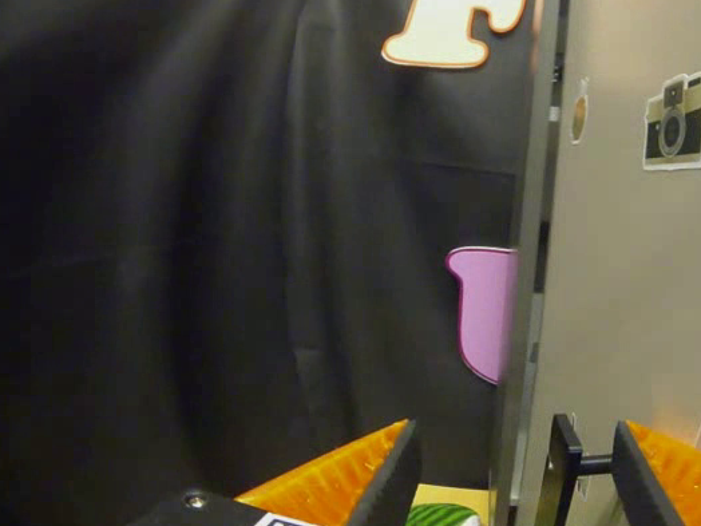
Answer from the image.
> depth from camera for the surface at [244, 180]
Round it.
0.59 meters
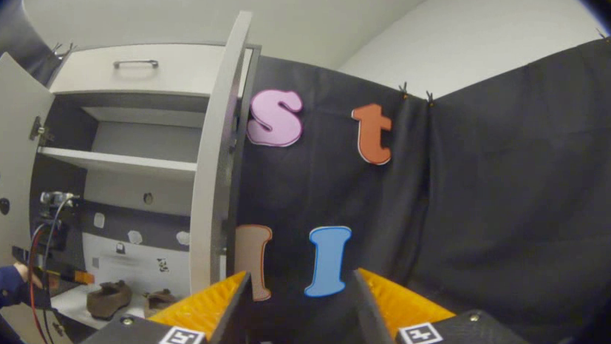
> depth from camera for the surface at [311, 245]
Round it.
0.76 meters
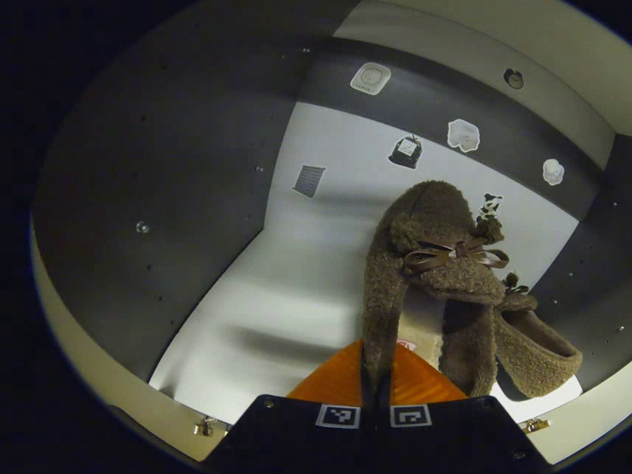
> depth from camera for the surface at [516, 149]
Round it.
0.20 meters
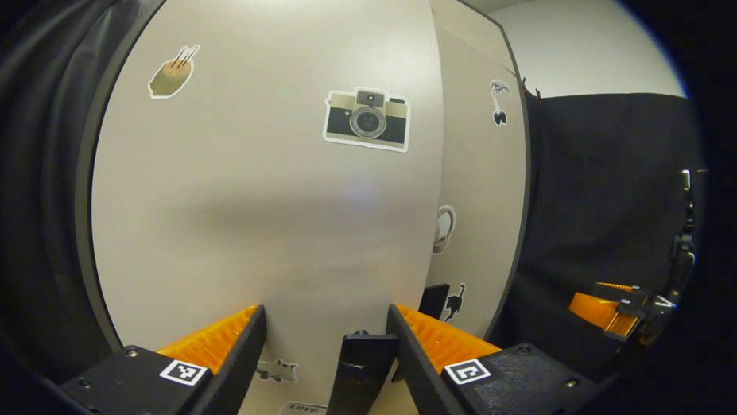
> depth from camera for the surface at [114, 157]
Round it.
0.09 meters
